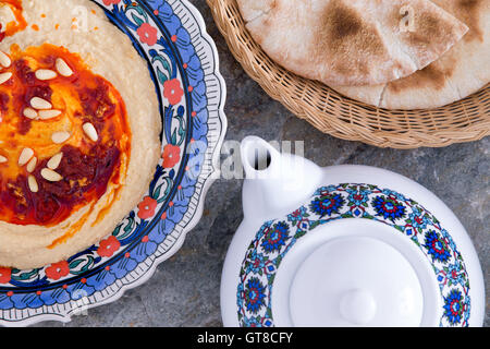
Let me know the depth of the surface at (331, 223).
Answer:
Maybe 492 mm.
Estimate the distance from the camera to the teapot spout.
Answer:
457 mm, roughly.
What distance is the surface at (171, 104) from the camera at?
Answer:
545 mm, roughly.
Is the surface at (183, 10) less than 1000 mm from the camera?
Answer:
yes
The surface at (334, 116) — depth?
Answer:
564 mm, roughly.
